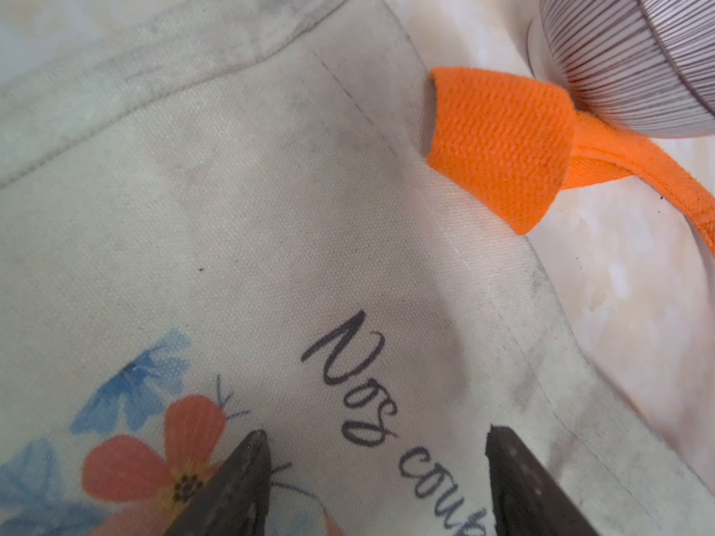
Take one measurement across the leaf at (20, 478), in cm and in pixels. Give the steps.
Actual size ≈ 1.0 cm
Edge pixels: (7, 461), (40, 504)
Apparent size = √((40 − 7)² + (504 − 461)²) = 54 px
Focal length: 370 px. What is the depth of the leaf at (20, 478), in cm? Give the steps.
Depth = focal length × actual size / apparent size = 370 × 1.0 / 54 = 6.9 cm
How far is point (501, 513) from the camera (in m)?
0.07
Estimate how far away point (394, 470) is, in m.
0.10
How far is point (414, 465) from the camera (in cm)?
10.4
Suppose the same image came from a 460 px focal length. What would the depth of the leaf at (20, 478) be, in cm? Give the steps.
Depth = focal length × actual size / apparent size = 460 × 1.0 / 54 = 8.5 cm
